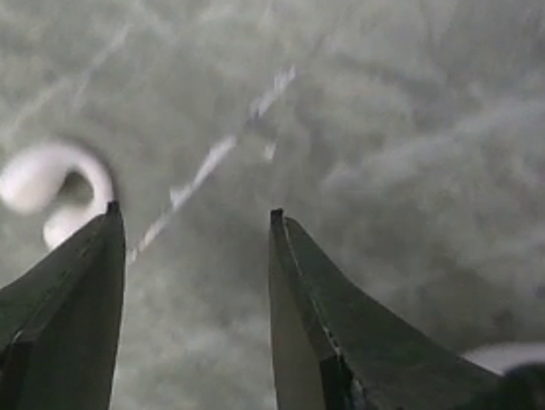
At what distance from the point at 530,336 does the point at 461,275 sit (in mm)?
21

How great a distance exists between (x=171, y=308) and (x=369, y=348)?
0.370 feet

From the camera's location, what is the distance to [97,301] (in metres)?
0.124

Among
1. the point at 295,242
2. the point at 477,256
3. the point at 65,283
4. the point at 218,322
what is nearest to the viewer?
the point at 65,283

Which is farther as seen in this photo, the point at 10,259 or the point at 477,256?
the point at 10,259

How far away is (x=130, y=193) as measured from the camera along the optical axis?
181 millimetres

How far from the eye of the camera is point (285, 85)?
163 millimetres

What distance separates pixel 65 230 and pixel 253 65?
59 mm

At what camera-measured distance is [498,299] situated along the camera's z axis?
0.574ft

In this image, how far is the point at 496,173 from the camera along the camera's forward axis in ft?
0.534

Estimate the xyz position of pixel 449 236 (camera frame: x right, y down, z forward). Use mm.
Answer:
(38, 6, 171)

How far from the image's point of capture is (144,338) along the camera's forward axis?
0.651 ft

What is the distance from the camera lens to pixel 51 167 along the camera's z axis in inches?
6.75

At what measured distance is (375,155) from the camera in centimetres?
16.6

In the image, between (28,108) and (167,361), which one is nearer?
(28,108)

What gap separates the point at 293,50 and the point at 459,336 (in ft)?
0.248

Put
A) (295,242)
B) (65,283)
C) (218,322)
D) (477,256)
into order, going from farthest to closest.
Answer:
(218,322) → (477,256) → (295,242) → (65,283)

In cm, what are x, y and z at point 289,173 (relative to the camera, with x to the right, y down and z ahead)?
(0.3, -0.7, 17.1)

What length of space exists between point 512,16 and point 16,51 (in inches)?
4.20

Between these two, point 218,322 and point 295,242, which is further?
point 218,322

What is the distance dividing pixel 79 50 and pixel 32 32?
1.2 cm

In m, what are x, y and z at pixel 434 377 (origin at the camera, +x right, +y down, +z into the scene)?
(0.015, 0.016, 0.076)

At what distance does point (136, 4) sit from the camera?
0.527ft
